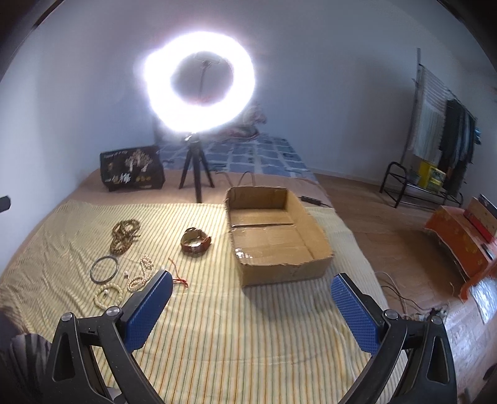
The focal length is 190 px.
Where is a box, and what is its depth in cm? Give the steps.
Position in the image: (278, 243)
Edge pixels: (231, 239), (318, 225)
Span in the image = √((318 - 231)² + (239 - 225)²) = 88 px
Real span ≈ 18.9 cm
Depth = focal length × real span / span in the image = 190 × 18.9 / 88 = 40.8 cm
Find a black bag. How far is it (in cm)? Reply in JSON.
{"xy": [137, 167], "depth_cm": 53.7}
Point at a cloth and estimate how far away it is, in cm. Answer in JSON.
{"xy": [221, 341], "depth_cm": 22.7}
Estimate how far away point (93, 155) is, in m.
0.626
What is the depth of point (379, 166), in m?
1.771
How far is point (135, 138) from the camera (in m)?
0.961
